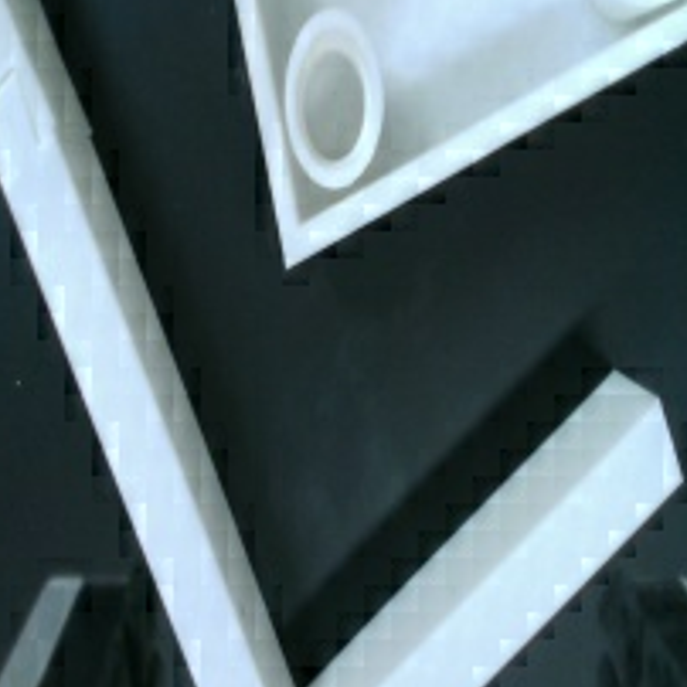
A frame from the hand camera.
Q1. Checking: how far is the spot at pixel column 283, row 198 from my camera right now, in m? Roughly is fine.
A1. 0.18

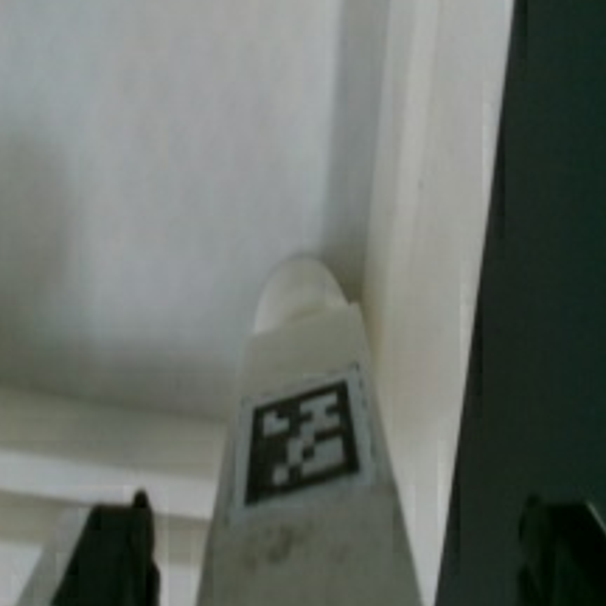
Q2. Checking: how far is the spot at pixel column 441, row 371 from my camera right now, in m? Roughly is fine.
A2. 0.13

